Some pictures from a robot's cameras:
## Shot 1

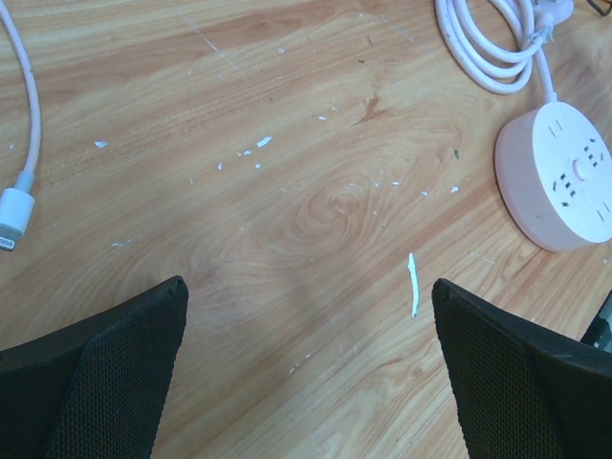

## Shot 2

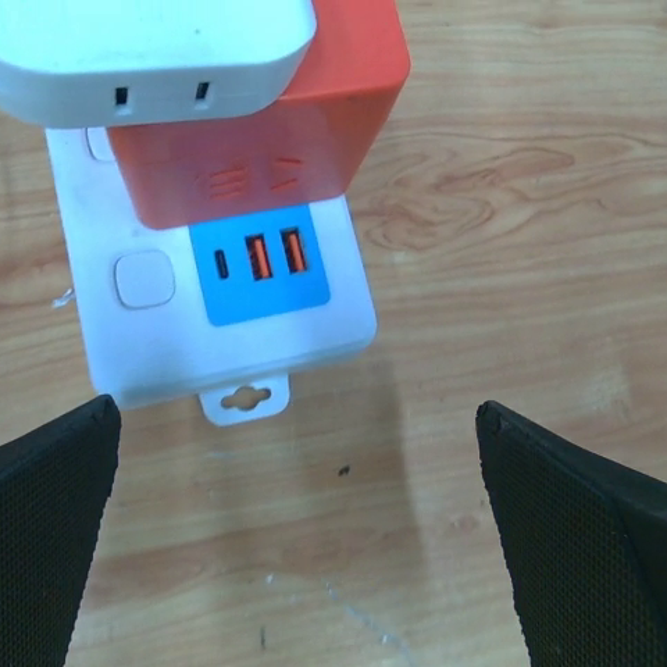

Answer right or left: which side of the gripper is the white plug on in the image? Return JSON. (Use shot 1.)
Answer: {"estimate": "left"}
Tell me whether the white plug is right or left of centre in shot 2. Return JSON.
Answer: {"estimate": "left"}
